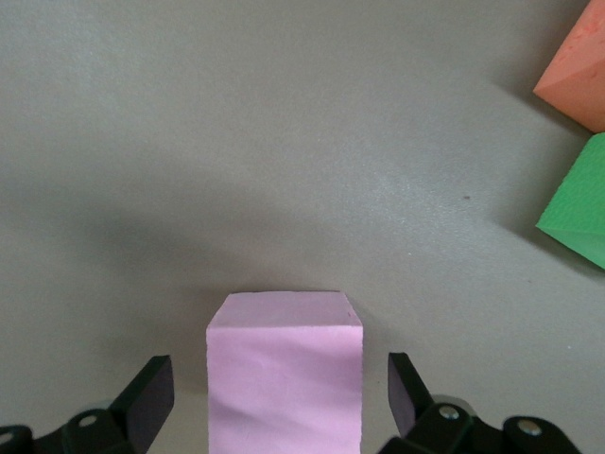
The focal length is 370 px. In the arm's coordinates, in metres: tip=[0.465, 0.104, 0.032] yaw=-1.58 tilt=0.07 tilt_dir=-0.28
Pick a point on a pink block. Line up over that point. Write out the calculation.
Pink block: at (285, 369)
Going straight down, the gripper lands at: (280, 361)
Offset right in the image ≈ 0.003 m
Offset up in the image ≈ 0.006 m (measured in the arm's xy plane; from this camera angle, the point appears below the landing spot)
Image right, in the arm's axes = (cos(yaw), sin(yaw)) = (cos(-1.58), sin(-1.58)) = (-0.009, -1.000)
Image up, in the arm's axes = (-sin(yaw), cos(yaw)) = (1.000, -0.009)
Move = offset right × image right + offset up × image up = 0.003 × (-0.009, -1.000) + 0.006 × (1.000, -0.009) = (0.006, -0.003) m
New position = tip + move = (0.465, 0.104) + (0.006, -0.003) = (0.471, 0.101) m
Length of the move = √(0.006² + (-0.003)²) = 0.007 m
Lined up before the move (within 0.02 m)? 0.007 < 0.02, so yes
